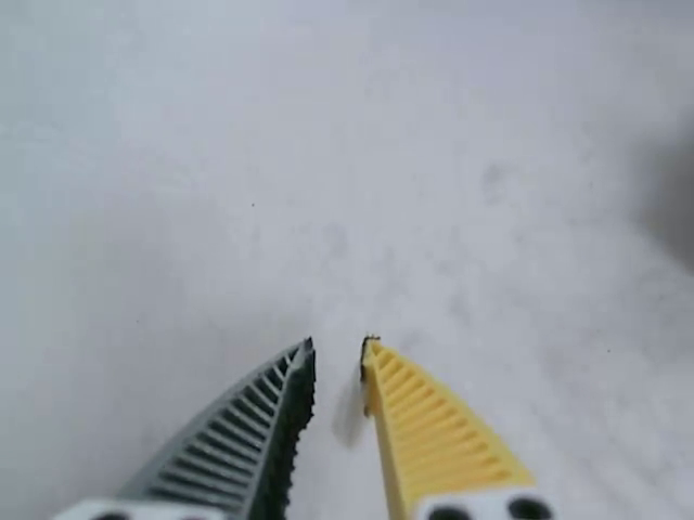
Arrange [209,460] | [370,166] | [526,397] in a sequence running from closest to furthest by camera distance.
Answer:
[209,460] → [526,397] → [370,166]

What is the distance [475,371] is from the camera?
175mm

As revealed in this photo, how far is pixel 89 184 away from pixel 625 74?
26.5cm

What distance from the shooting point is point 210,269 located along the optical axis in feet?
0.666

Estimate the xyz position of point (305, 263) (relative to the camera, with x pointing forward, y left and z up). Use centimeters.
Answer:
(20.1, 1.8, -0.1)

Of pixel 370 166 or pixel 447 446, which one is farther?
pixel 370 166

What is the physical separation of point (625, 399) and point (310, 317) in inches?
4.48

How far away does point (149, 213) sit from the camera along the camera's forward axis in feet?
0.719

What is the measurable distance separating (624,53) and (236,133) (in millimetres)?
200

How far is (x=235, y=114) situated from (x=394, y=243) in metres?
0.109

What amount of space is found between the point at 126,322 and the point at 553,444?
6.39 inches

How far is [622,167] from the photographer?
216 millimetres

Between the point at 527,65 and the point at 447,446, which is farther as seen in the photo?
the point at 527,65

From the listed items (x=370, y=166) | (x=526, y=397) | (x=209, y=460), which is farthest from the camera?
(x=370, y=166)

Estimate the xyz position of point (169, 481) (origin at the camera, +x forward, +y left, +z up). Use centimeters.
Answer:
(8.3, 3.0, -3.7)

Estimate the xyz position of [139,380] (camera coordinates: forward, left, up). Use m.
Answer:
(0.182, 0.077, -0.044)

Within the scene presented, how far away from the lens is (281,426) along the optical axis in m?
0.101

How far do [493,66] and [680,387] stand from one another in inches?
6.69

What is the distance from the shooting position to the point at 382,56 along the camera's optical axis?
0.260 m

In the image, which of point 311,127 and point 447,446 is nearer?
point 447,446

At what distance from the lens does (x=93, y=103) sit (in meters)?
0.256

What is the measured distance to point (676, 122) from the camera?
0.742 feet

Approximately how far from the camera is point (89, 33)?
0.937 ft
